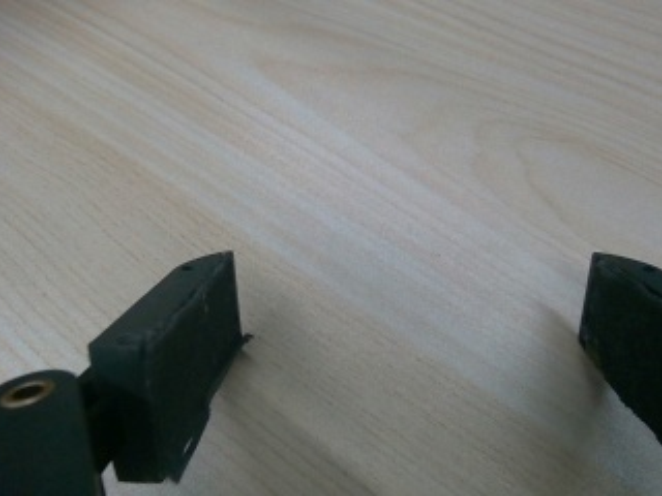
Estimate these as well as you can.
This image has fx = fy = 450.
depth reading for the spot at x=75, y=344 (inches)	4.3
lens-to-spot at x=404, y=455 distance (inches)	3.6
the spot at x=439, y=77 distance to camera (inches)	5.7
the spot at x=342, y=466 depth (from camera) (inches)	3.6
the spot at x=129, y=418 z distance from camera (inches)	2.4
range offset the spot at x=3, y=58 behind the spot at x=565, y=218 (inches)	1.9
